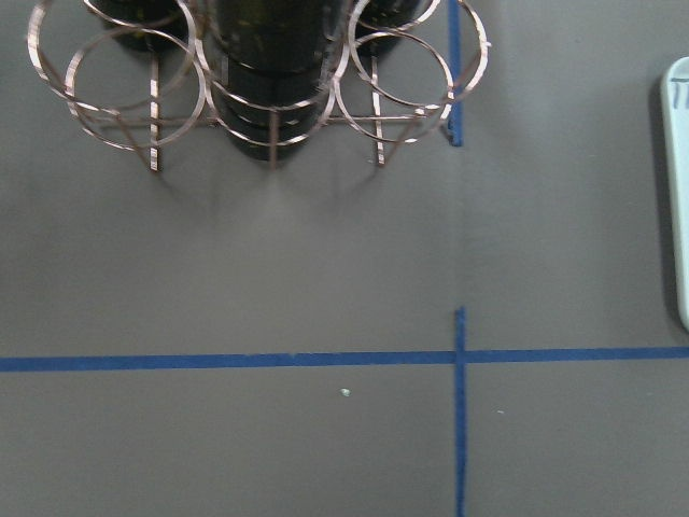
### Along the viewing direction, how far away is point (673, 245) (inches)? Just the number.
17.6

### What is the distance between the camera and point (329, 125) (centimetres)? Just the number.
40.9

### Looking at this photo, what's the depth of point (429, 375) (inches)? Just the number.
15.5

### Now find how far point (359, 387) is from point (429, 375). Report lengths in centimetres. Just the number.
5.7

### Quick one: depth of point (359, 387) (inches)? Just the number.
15.1

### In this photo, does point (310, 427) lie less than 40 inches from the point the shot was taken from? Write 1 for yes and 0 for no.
1

